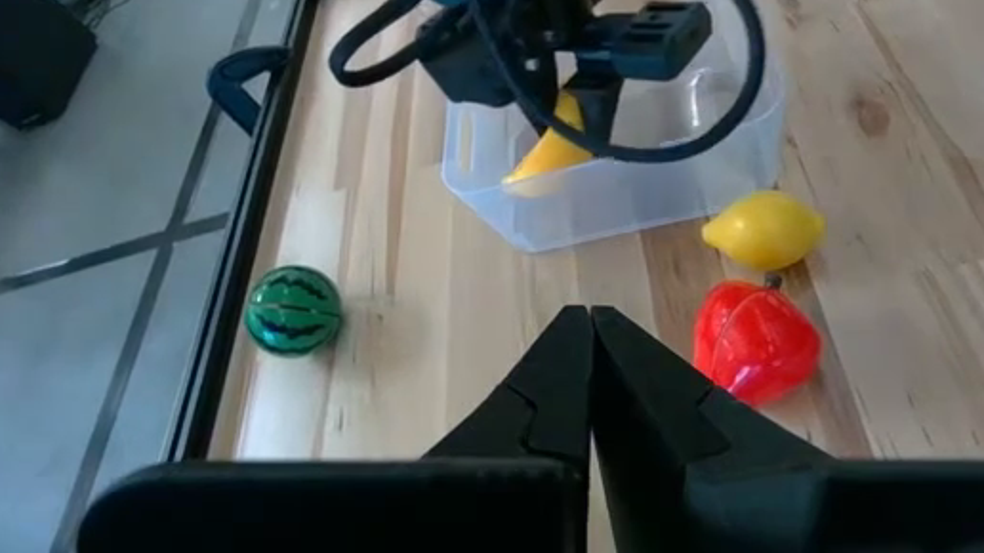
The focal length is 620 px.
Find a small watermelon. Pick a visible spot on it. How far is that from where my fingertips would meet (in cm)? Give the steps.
Where the fingertips would meet: pixel (600, 339), depth ≈ 11.0 cm
Small watermelon: pixel (294, 309), depth ≈ 40.1 cm
Ahead = object depth - fingertip depth = 40.1 - 11.0 = 29.1 cm
Right of the fingertips ≈ -17.2 cm
Down from the fingertips ≈ 3.2 cm
Distance = √(ahead² + right² + down²) = √(29.1² + (-17.2)² + 3.2²) = 34.0 cm
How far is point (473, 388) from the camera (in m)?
0.377
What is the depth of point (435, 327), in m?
0.410
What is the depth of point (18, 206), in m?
2.693
